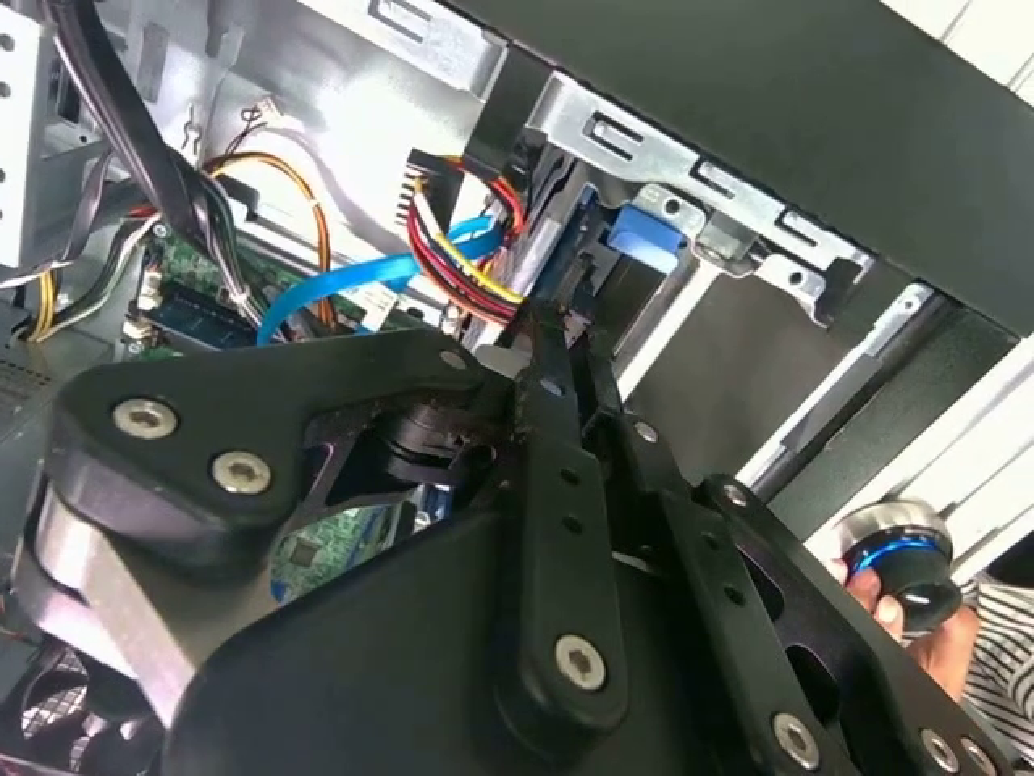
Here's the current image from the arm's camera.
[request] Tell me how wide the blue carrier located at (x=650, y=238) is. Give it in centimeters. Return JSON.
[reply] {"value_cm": 1}
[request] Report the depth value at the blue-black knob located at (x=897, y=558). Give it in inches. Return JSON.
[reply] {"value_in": 15}
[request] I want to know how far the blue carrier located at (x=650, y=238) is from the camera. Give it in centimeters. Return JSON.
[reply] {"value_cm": 15}
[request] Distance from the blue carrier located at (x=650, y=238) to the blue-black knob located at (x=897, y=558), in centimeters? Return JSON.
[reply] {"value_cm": 33}
